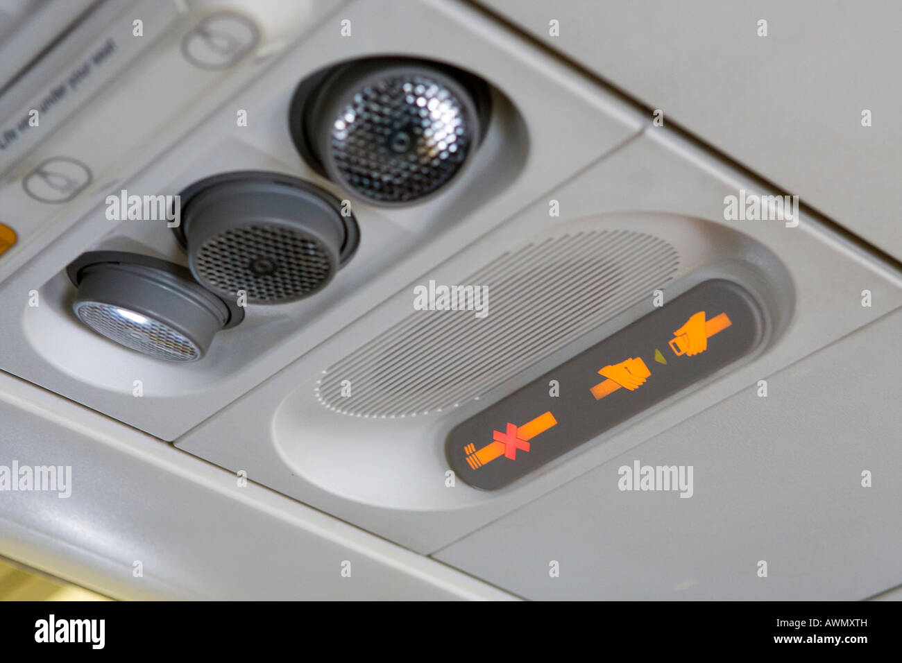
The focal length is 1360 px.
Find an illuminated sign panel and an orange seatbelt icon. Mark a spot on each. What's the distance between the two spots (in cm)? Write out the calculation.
Illuminated sign panel: at (608, 385), depth ≈ 40.6 cm
Orange seatbelt icon: at (677, 344), depth ≈ 39.2 cm
Gap in the image plane ≈ 2.2 cm
Depth gap = 40.6 - 39.2 = 1.4 cm
Distance = sqrt(gap in the image plane^2 + depth gap^2) = sqrt(2.2^2 + 1.4^2) = 2.6 cm
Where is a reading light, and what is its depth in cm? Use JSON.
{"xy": [388, 125], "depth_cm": 32.0}
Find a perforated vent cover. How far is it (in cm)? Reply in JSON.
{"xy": [511, 324], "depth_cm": 39.7}
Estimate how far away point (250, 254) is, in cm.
34.9
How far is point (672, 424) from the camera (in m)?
0.42
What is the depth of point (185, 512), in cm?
45.6
